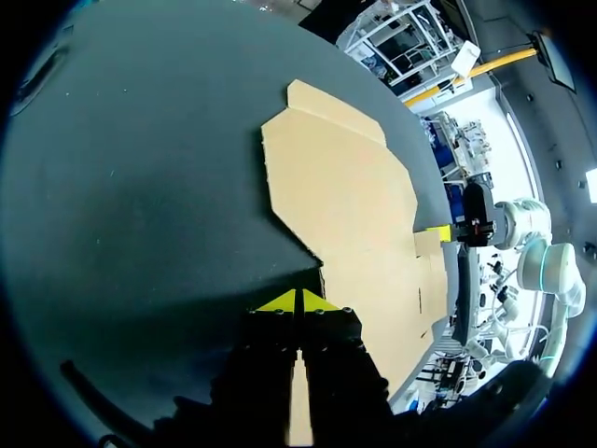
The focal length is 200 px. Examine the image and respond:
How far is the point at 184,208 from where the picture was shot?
0.093 m

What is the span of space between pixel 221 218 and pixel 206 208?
1.0 cm

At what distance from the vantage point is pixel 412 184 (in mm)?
310

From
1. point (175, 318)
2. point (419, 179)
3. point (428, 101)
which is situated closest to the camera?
point (175, 318)

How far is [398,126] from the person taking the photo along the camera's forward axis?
1.175 feet

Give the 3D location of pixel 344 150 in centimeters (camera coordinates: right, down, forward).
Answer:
(4.6, -7.0, 19.0)

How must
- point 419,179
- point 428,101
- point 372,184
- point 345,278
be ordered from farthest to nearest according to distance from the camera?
1. point 428,101
2. point 419,179
3. point 372,184
4. point 345,278

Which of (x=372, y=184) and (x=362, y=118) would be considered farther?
(x=362, y=118)

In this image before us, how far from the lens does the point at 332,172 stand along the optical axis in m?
0.169

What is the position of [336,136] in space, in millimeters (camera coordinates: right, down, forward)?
(37, -84, 188)

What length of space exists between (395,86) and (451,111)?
1.625 metres

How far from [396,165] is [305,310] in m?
0.268

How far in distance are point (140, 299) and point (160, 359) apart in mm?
35

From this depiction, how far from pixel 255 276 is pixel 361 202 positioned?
12.6cm

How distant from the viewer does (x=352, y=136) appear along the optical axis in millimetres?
208

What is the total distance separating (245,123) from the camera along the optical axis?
129mm

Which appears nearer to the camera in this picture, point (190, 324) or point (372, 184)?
point (190, 324)

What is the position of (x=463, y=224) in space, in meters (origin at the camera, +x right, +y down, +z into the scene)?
(0.277, 0.010, 0.250)

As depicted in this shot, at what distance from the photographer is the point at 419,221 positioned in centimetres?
28.9

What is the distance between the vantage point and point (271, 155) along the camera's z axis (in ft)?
0.432

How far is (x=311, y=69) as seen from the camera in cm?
20.5

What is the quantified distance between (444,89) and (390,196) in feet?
2.996

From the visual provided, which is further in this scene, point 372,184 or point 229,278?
point 372,184
